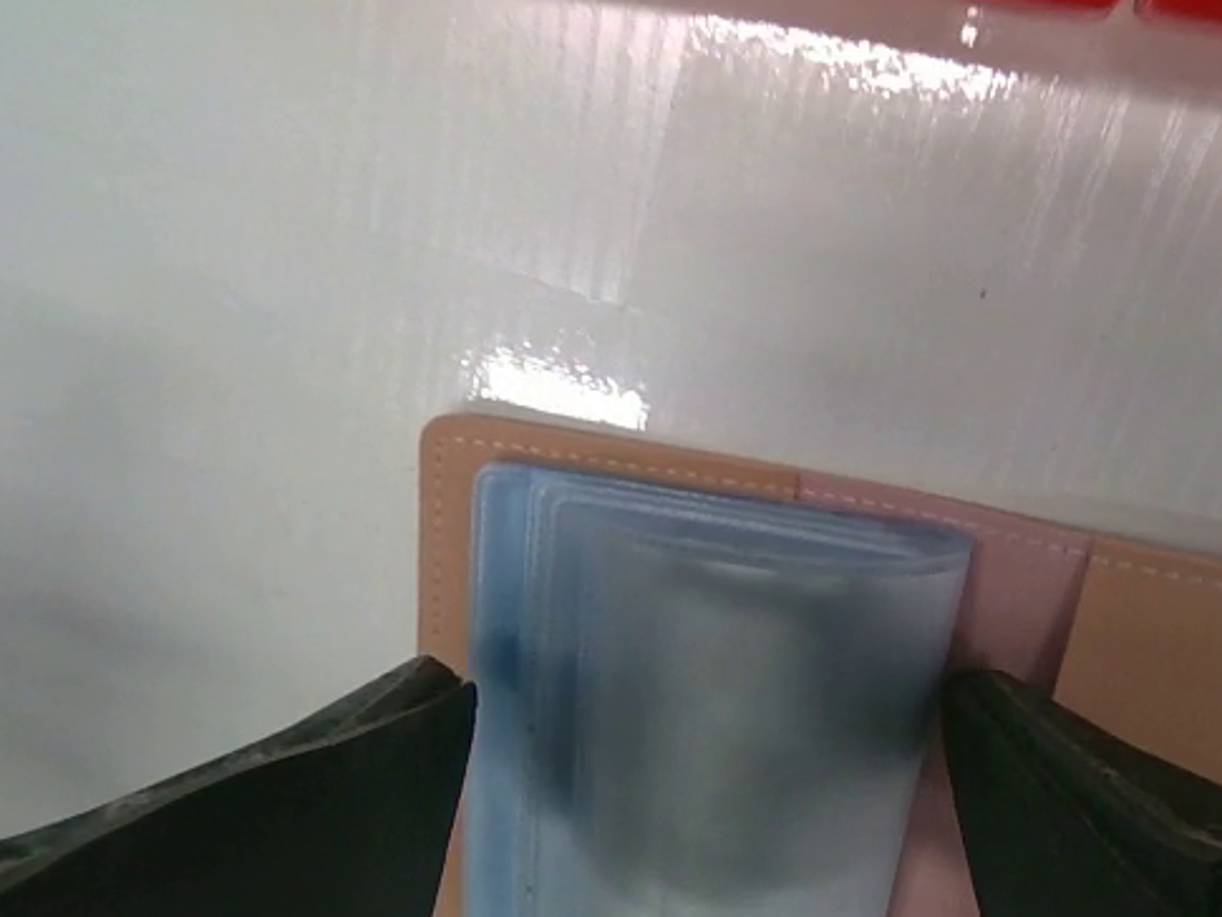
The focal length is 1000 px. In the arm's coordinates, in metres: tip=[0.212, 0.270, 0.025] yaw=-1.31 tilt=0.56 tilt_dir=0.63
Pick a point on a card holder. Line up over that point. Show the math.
Card holder: at (709, 671)
Spot straight below the gripper: (709, 694)
Offset right in the picture ~ 0.003 m
Offset up in the picture ~ 0.010 m
Picture right, in the arm's axes = (cos(yaw), sin(yaw)) = (cos(-1.31), sin(-1.31)) = (0.258, -0.966)
Picture up, in the arm's axes = (-sin(yaw), cos(yaw)) = (0.966, 0.258)
Move = offset right * picture right + offset up * picture up = 0.003 * (0.258, -0.966) + 0.010 * (0.966, 0.258) = (0.010, 0.000) m
Target = tip + move = (0.212, 0.270) + (0.010, 0.000) = (0.222, 0.270) m
Distance to move = sqrt(0.010**2 + 0.000**2) = 0.010 m
Lined up before moving (within 0.02 m)? 0.010 < 0.02, so yes
